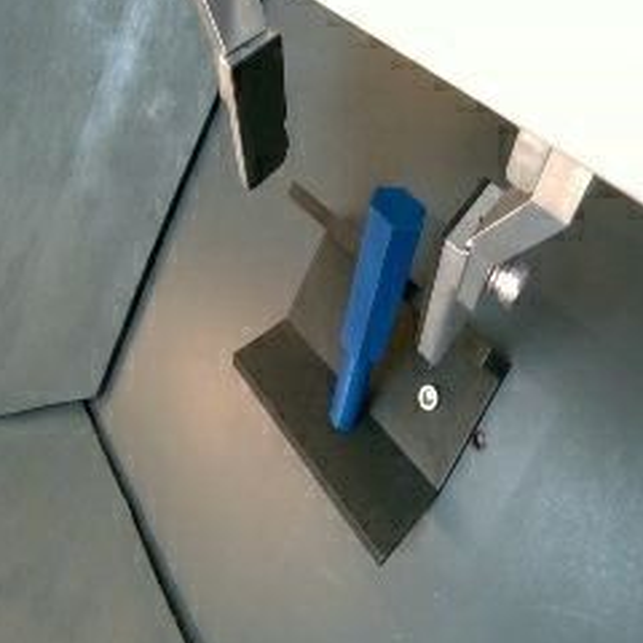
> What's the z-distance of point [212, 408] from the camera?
30.2 centimetres
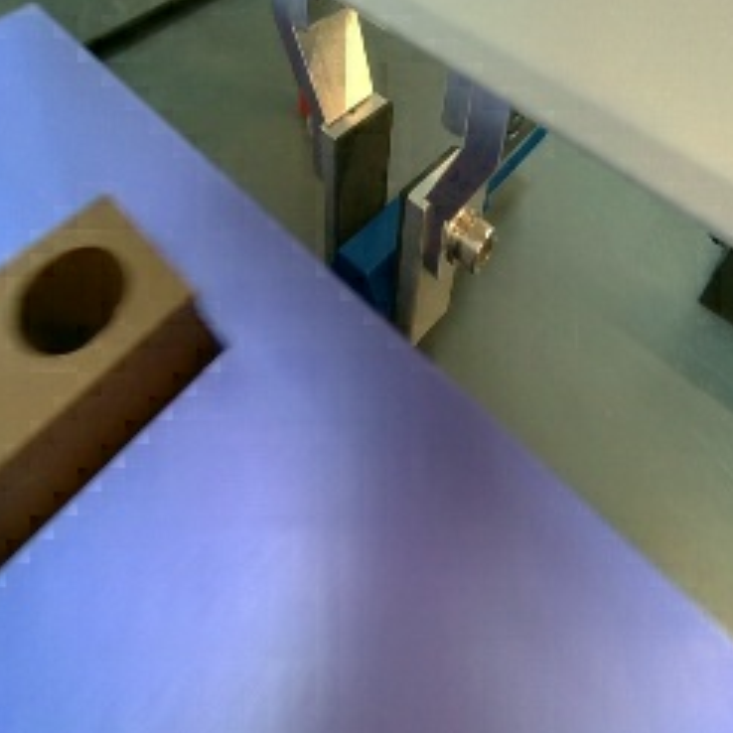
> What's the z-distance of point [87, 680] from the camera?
6.0 centimetres
